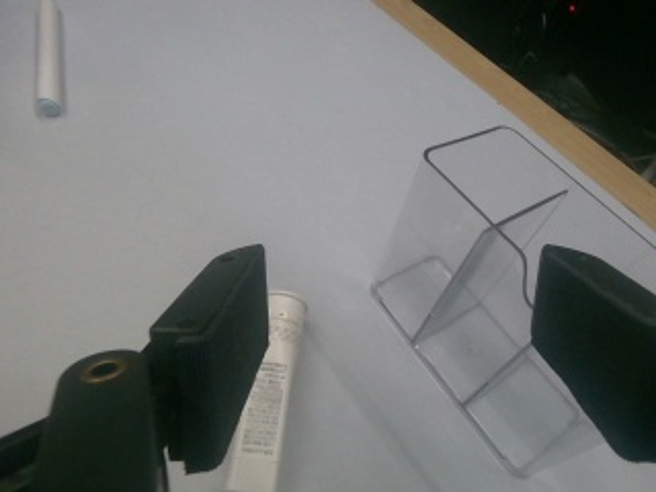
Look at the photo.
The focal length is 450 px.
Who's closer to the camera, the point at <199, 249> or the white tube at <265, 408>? the white tube at <265, 408>
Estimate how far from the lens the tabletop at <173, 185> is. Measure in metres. about 0.285 metres
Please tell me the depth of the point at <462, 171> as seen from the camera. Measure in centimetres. about 20.3 centimetres
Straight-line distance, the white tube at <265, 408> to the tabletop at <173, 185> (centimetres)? about 16.1 centimetres
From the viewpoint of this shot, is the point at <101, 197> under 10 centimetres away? no
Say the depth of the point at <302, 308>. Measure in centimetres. about 22.1 centimetres
